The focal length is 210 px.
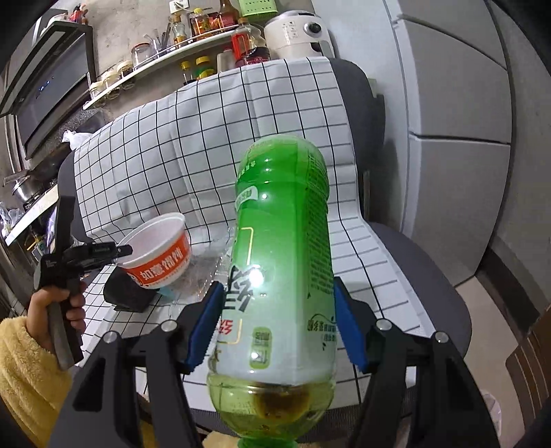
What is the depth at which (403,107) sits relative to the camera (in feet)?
1.103

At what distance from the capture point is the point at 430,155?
1.103 ft

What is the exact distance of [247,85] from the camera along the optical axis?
1.094ft

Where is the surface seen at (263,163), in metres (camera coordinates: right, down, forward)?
(-0.007, -0.042, 0.123)

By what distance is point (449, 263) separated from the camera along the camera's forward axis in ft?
1.759

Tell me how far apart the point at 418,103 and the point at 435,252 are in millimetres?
424

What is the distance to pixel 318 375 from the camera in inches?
2.81

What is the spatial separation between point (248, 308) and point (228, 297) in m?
0.013

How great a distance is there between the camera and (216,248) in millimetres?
412

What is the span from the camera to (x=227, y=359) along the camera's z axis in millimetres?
74

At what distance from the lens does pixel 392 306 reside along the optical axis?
21.8 centimetres

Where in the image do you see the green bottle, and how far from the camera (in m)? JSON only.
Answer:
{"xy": [282, 248], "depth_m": 0.098}

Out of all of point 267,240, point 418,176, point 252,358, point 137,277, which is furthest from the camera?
point 418,176

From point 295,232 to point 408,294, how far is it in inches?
8.39

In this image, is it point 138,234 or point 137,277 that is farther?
point 138,234

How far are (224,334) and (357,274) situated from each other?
24.1 centimetres

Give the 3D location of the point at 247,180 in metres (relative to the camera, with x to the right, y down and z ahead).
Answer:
(-0.017, -0.032, 0.125)
